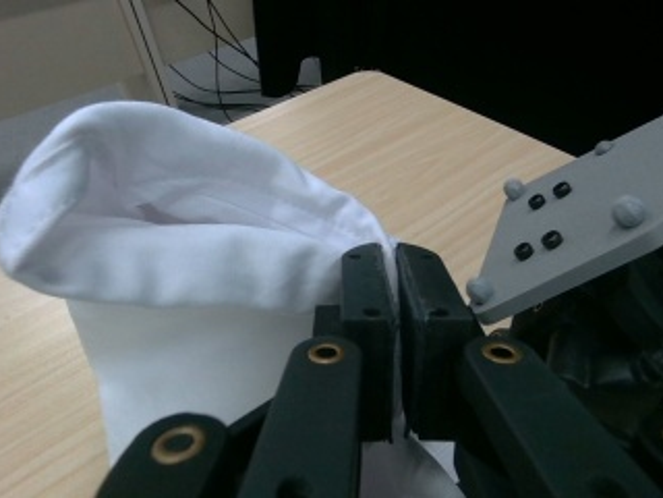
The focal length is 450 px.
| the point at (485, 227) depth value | 12 in |
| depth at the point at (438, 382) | 3 in |
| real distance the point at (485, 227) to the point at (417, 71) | 36 in |
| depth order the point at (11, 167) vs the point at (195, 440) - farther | The point at (11, 167) |
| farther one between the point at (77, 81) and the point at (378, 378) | The point at (77, 81) |
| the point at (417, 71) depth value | 43 in |
